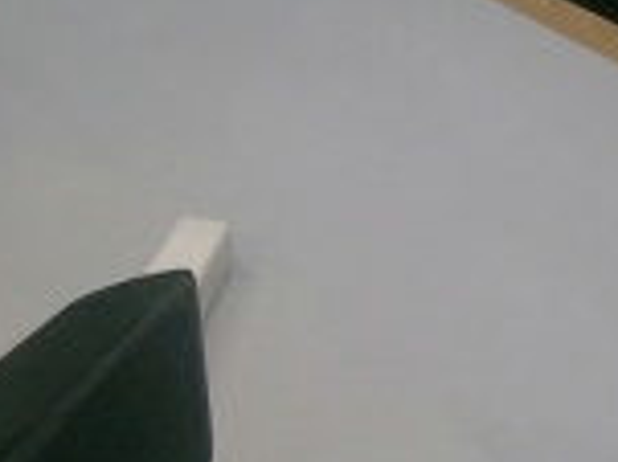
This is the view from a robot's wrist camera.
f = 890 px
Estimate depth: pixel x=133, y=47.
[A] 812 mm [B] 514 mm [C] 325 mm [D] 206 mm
B
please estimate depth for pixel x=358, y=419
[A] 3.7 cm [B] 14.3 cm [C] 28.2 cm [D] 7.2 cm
C
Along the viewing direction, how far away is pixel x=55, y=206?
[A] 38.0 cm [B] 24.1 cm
A
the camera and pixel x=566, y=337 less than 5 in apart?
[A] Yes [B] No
B
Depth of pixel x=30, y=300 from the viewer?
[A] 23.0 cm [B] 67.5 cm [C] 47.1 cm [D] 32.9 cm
D
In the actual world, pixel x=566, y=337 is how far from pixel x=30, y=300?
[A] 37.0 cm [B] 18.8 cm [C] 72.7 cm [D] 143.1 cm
B
